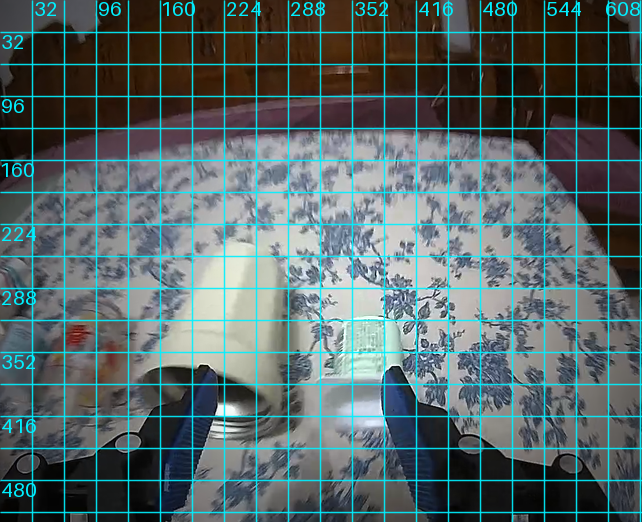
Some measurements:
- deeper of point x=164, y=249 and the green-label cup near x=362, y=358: point x=164, y=249
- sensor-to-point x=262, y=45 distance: 1081 mm
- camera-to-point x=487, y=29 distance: 932 mm
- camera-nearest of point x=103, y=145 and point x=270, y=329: point x=270, y=329
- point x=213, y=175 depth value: 528 mm
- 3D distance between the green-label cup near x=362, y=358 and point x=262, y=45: 1216 mm
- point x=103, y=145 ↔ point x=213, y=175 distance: 965 mm
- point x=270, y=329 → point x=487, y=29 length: 1254 mm
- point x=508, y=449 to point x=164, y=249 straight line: 404 mm
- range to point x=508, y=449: 200 mm
